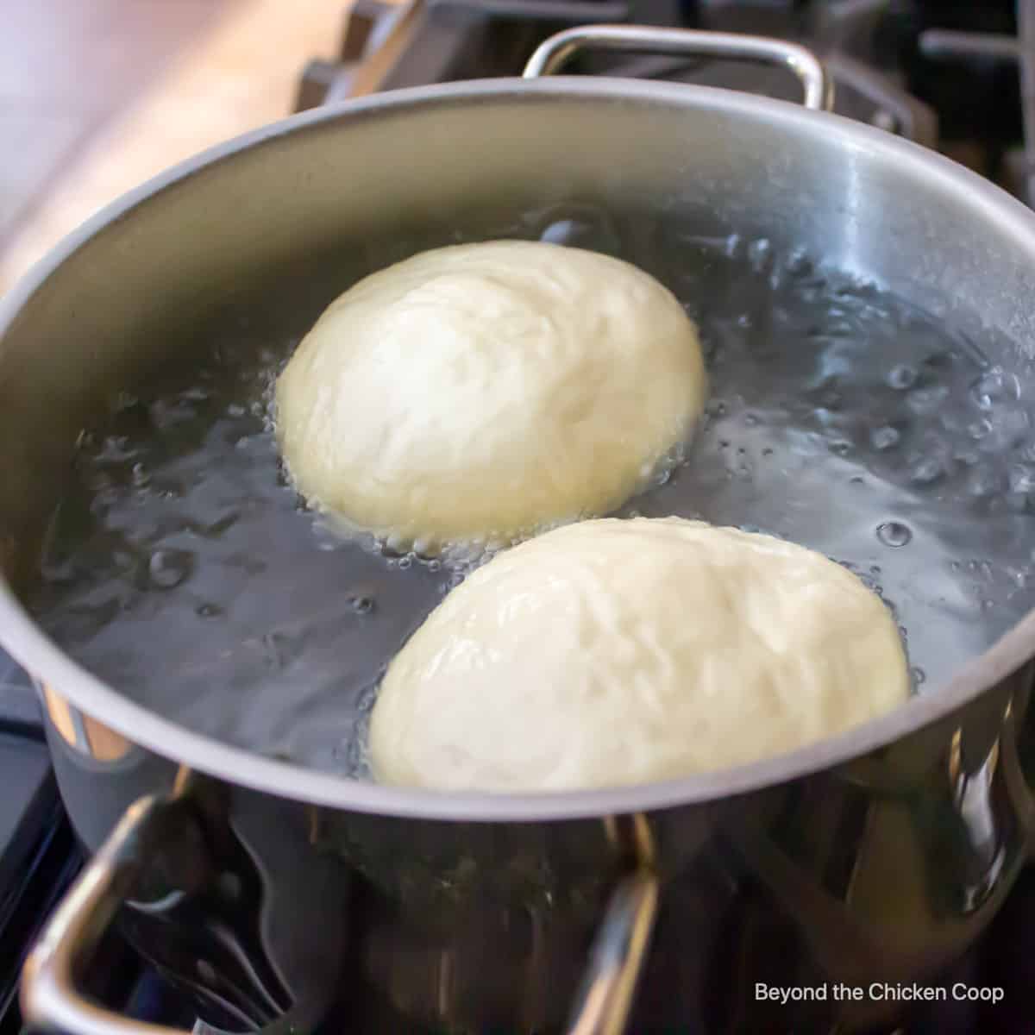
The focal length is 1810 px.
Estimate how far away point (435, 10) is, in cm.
73.0
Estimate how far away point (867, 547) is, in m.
0.538
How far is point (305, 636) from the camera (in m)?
0.523
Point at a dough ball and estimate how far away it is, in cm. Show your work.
Position in the image: (635, 662)
Edge pixels: (378, 699), (895, 625)
Size in pixels = √((895 − 378)² + (699 − 625)²) = 522 px
Physical size ≈ 13.2 cm
Depth = focal length × physical size / size in pixels = 1810 × 13.2 / 522 = 45.8 cm
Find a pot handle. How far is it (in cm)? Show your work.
Position in the image: (688, 47)
Edge pixels: (545, 40), (824, 68)
Size in pixels = √((824 − 545)² + (68 − 40)²) = 280 px
Physical size ≈ 8.9 cm
Depth = focal length × physical size / size in pixels = 1810 × 8.9 / 280 = 57.5 cm
